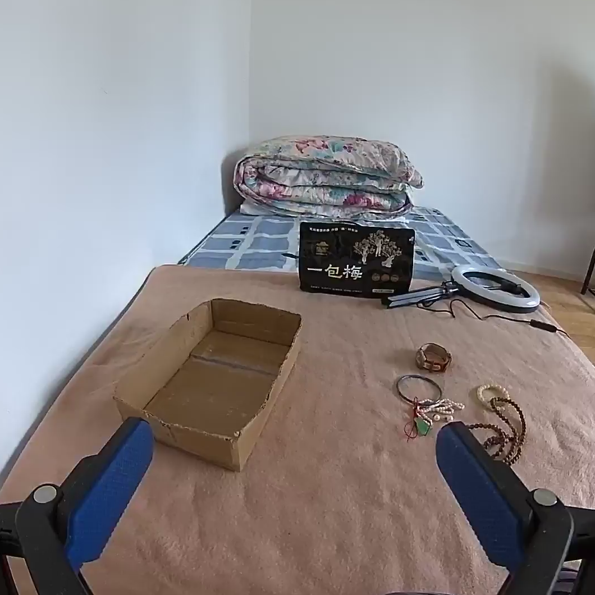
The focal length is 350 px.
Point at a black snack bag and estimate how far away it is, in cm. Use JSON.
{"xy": [351, 259], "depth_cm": 69.0}
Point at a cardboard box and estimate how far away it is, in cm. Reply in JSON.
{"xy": [207, 386], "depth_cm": 46.6}
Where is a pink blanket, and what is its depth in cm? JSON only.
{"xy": [338, 513], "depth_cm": 31.5}
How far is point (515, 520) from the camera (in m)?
0.061
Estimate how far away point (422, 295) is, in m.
0.696
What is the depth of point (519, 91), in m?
1.289
